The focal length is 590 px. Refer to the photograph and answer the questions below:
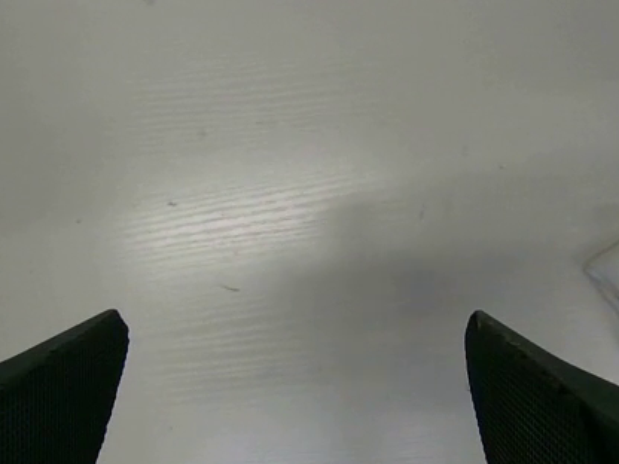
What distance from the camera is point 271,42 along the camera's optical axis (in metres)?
0.331

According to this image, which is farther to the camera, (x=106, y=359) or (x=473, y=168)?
(x=473, y=168)

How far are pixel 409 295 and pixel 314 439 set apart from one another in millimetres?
99

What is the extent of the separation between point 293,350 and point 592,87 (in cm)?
22.1

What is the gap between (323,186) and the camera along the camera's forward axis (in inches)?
12.99

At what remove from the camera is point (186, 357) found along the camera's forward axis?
0.336m

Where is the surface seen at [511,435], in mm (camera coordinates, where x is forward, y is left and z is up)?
(110, -39, -39)

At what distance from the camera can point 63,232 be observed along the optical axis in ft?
1.114

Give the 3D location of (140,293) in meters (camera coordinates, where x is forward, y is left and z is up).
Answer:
(0.337, 0.097, -0.036)

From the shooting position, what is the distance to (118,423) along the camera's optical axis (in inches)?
13.32

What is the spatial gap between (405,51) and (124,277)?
0.204 m

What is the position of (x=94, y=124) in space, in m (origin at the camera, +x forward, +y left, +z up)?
(0.338, 0.123, 0.062)

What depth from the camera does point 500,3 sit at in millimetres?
322

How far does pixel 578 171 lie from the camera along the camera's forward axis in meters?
0.321

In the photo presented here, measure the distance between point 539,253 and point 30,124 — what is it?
11.77 inches

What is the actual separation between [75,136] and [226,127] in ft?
0.290

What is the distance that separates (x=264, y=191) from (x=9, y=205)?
0.150m

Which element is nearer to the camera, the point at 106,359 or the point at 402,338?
the point at 106,359

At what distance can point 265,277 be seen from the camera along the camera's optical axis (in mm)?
332

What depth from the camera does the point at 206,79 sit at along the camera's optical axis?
0.333 metres
